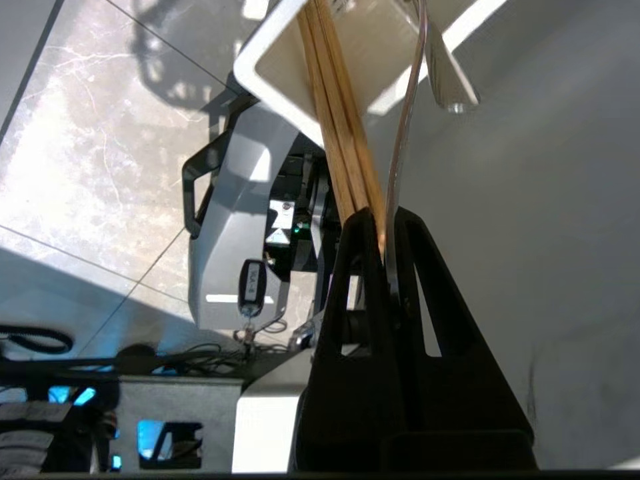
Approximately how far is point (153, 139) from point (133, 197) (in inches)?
6.59

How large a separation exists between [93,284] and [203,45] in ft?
2.414

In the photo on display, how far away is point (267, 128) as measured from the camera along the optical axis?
62.9cm

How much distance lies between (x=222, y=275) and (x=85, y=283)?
573 mm

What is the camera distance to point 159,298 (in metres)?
1.241

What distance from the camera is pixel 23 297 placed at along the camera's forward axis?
1.211 metres

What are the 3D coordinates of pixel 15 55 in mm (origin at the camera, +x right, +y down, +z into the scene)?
(-523, -318, 771)

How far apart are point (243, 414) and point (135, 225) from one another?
0.787 meters

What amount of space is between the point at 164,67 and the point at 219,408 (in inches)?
25.75

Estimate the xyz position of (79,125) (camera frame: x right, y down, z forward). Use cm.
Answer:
(-47.1, -22.5, 87.5)

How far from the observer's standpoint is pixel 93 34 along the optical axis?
760 millimetres

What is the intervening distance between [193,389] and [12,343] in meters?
1.256

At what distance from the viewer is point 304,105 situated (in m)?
0.245

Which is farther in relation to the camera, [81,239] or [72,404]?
[81,239]

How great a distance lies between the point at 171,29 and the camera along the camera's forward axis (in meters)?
0.759

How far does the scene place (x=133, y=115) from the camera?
0.867 metres

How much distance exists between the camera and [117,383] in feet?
1.202

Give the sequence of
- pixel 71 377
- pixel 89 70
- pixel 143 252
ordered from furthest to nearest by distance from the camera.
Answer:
pixel 143 252, pixel 89 70, pixel 71 377

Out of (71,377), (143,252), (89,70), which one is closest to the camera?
(71,377)

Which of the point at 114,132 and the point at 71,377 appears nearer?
the point at 71,377

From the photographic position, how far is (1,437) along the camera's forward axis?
349mm

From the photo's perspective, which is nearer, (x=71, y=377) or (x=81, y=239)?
(x=71, y=377)

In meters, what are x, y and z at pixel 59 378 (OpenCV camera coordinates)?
(-0.213, 0.113, 0.362)
